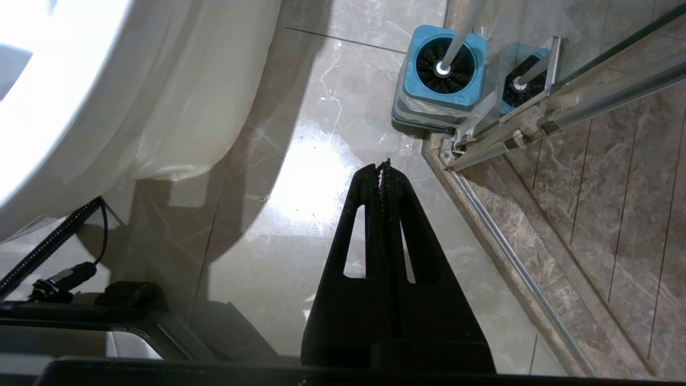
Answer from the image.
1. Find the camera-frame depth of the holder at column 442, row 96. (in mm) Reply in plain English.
The distance from the camera to the holder at column 442, row 96 is 443 mm.
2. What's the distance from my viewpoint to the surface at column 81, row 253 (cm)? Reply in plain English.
The distance between the lens and the surface at column 81, row 253 is 58.9 cm.
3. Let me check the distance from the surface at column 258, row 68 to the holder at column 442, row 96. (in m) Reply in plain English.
Measured in 3D, the distance from the surface at column 258, row 68 to the holder at column 442, row 96 is 0.306 m.
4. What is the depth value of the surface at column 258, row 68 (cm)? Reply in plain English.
The surface at column 258, row 68 is at a depth of 57.2 cm.
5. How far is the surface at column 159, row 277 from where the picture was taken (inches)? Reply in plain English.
The surface at column 159, row 277 appears at a camera distance of 23.0 in.
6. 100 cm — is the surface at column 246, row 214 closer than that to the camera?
yes
